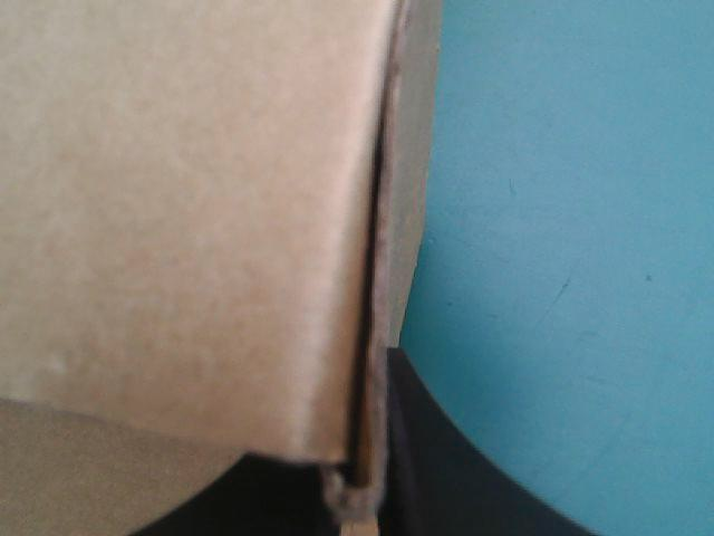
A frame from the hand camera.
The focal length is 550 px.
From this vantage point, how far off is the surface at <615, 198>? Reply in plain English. Around 0.269 meters.
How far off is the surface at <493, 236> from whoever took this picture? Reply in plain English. The surface at <493, 236> sits about 0.278 meters away.
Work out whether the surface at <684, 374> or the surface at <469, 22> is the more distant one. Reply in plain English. The surface at <469, 22>, I'd say.
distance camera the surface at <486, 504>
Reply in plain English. Its depth is about 0.066 meters.
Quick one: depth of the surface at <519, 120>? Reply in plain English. It's about 0.282 meters away.
